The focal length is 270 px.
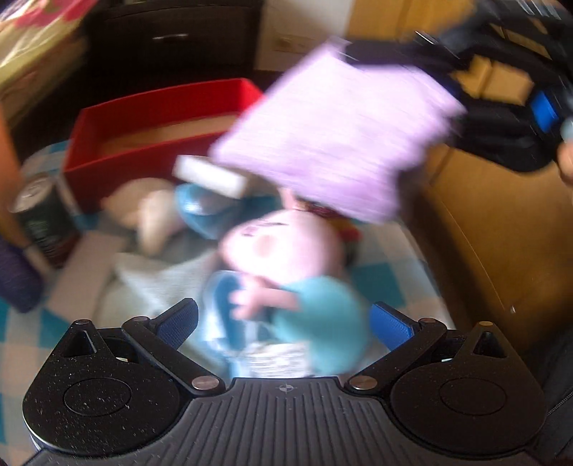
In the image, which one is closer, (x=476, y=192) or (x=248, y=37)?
(x=476, y=192)

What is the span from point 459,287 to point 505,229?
20.5 cm

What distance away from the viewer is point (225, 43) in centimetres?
60.2

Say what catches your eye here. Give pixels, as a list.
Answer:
- pink pig plush [283, 247]
- fluffy lilac cloth [333, 133]

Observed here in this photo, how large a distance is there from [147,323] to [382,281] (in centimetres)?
23.0

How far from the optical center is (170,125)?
376mm

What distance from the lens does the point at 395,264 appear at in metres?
0.278

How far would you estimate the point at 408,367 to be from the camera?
0.065 metres

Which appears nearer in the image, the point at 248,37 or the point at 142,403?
the point at 142,403

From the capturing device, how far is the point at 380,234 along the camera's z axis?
0.301m

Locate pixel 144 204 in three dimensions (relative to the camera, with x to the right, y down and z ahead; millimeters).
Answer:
(-118, -32, 201)

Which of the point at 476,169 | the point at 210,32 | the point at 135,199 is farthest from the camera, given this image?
the point at 210,32

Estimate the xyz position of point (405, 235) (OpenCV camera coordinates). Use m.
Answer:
(0.149, -0.009, 0.310)

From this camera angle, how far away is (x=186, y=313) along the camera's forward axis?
117 mm

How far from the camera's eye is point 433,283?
0.891 ft

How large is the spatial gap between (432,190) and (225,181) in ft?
2.130

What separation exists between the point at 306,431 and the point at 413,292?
25.2 centimetres

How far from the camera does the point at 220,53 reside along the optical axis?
62.5 centimetres
